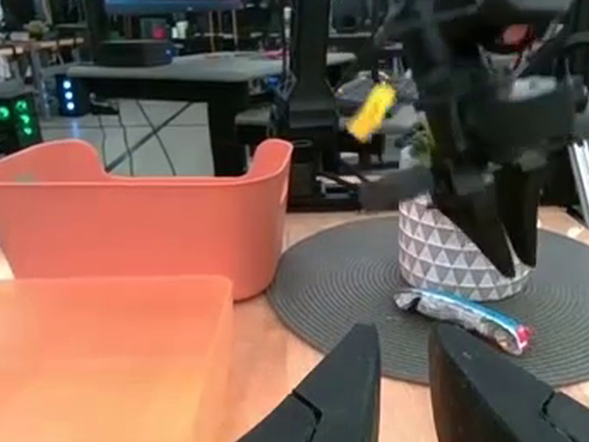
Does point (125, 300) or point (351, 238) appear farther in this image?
point (351, 238)

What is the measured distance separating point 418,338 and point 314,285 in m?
0.132

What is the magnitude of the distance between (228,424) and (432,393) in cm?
28.9

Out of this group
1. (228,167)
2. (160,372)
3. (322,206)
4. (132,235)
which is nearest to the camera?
(160,372)

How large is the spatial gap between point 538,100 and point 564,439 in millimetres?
301

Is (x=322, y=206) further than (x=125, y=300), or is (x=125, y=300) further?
(x=322, y=206)

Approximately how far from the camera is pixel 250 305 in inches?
20.13

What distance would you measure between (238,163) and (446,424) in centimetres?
107.5

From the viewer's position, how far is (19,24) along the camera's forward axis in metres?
5.014

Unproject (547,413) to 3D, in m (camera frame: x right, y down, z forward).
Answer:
(0.031, 0.024, 0.065)

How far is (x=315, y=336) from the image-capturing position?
1.485ft

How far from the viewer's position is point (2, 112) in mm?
4586

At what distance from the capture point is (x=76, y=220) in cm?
48.7

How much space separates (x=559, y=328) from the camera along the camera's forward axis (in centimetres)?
44.3

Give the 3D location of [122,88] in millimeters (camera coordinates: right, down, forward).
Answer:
(-356, -277, 1209)

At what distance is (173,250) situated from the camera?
50.0cm

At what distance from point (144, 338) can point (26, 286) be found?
0.309 ft

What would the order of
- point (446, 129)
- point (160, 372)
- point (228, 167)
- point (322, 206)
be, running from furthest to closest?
1. point (228, 167)
2. point (322, 206)
3. point (160, 372)
4. point (446, 129)

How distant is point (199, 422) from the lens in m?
0.305

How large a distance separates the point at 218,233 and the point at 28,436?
209 millimetres

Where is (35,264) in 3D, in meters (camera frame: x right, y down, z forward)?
(-0.227, 0.039, 0.510)

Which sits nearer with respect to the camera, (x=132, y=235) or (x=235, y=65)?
(x=132, y=235)

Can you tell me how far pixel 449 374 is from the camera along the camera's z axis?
86mm
